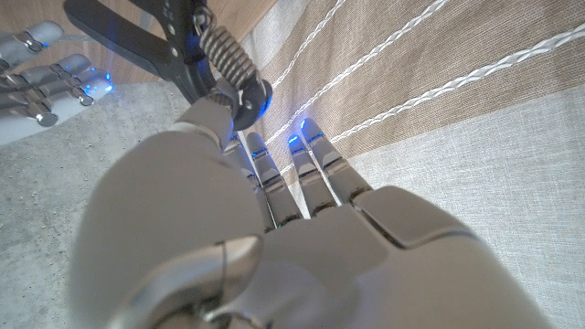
A grasp on the coil spring located at <224, 50> requires a jaw opening of about 1.5 centimetres.
